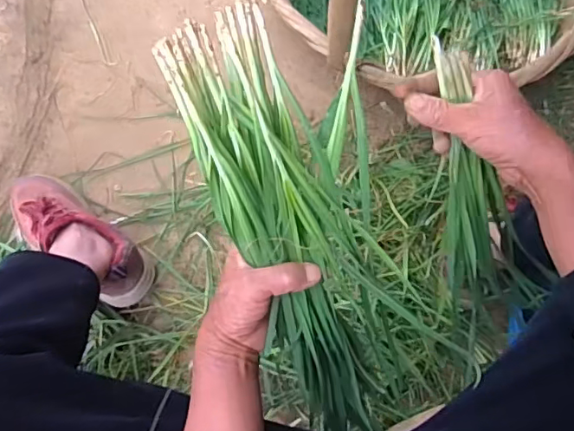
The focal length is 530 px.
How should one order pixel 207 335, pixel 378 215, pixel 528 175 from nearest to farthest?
1. pixel 528 175
2. pixel 207 335
3. pixel 378 215

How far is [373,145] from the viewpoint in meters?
0.901

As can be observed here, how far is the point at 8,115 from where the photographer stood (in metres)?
0.894

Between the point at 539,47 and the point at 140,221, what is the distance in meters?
0.683

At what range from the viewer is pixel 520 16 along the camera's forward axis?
0.822 metres

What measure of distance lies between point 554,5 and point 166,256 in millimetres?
737

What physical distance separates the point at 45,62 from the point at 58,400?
0.659m

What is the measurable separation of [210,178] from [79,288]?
0.318m

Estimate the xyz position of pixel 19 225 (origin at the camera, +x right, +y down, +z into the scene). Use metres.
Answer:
(-0.412, 0.014, 0.834)

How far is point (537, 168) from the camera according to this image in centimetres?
38.1

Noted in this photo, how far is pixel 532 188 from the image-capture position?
0.395 metres

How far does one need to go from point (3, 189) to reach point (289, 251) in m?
0.641

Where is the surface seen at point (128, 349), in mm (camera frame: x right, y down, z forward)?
(-233, 198, 801)

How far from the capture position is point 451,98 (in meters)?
0.416

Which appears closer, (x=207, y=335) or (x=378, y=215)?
(x=207, y=335)

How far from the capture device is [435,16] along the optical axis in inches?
32.61

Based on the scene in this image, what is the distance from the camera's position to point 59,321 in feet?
1.811

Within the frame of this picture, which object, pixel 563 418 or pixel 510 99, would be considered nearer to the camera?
pixel 510 99

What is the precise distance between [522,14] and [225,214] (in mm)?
666

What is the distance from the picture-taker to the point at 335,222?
426 millimetres

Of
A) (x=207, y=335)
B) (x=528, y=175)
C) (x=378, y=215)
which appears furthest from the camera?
(x=378, y=215)

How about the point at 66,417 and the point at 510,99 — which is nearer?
the point at 510,99

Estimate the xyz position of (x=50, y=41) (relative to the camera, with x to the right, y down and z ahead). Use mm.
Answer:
(-420, -310, 949)
